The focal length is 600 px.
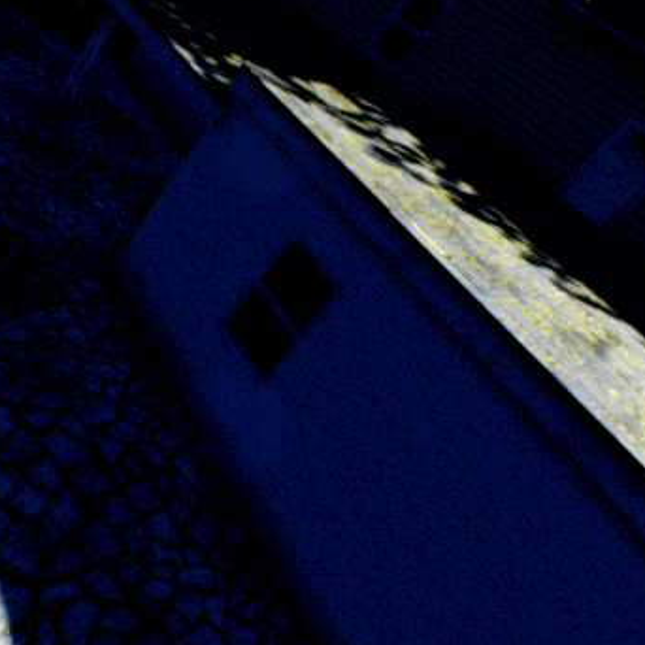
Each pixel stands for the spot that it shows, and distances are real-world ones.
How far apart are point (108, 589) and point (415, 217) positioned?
433 cm

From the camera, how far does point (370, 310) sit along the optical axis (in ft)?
19.9

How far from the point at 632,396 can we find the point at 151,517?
174 inches

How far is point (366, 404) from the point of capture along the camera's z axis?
602 centimetres

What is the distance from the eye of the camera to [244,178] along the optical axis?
7121 mm

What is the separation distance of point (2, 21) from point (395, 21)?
9019 mm

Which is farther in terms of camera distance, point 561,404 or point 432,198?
point 432,198

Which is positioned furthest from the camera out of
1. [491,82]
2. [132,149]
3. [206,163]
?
[132,149]

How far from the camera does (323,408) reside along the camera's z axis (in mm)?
6295

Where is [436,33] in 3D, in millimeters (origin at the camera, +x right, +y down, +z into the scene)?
(2121, -5539, 11384)

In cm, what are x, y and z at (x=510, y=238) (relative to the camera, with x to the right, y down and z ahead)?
(210, -99, 715)

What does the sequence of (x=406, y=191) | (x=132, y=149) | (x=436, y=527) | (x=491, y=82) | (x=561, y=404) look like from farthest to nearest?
(x=132, y=149), (x=491, y=82), (x=406, y=191), (x=436, y=527), (x=561, y=404)

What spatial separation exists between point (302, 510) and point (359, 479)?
0.76 m

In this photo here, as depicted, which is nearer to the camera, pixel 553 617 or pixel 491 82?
pixel 553 617

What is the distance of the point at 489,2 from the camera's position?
10.8 meters

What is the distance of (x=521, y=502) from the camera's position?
17.1 feet

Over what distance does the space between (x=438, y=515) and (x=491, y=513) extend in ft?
1.52

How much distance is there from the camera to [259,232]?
6928 millimetres

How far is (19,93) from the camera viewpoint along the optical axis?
34.9 ft

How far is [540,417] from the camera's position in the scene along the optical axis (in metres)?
5.11

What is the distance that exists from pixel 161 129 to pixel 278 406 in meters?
10.5

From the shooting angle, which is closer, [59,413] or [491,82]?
[59,413]

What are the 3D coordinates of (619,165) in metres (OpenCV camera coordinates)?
(7.49, -4.12, 16.20)
